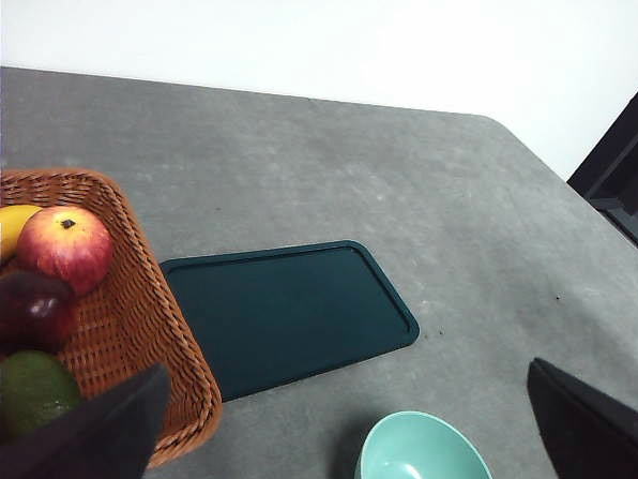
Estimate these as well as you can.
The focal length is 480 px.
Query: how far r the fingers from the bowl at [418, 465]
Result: 353 millimeters
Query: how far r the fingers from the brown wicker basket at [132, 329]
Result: 344 millimeters
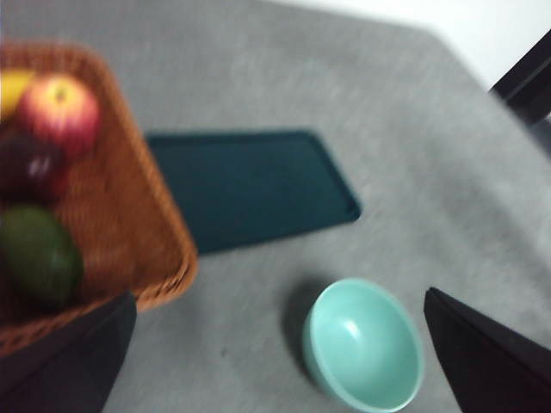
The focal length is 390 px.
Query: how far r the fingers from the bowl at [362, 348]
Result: 322 millimeters
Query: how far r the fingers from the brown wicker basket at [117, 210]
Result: 303 millimeters
